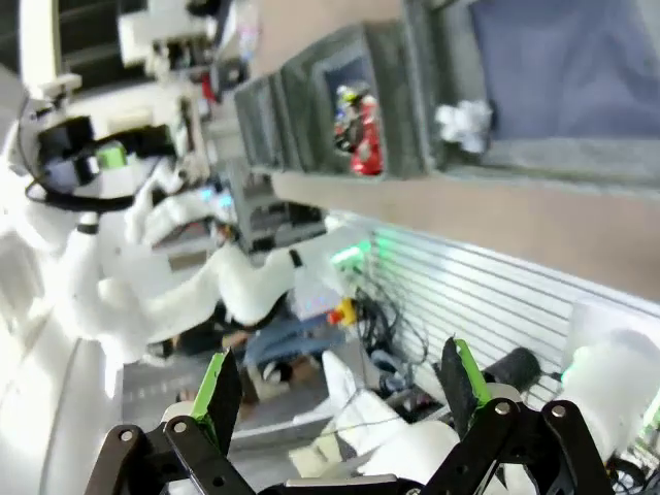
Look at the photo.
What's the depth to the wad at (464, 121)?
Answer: Looks like 35 cm.
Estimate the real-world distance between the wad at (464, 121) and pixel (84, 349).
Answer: I'd say 406 cm.
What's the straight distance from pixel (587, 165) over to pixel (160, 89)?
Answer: I get 527 cm.
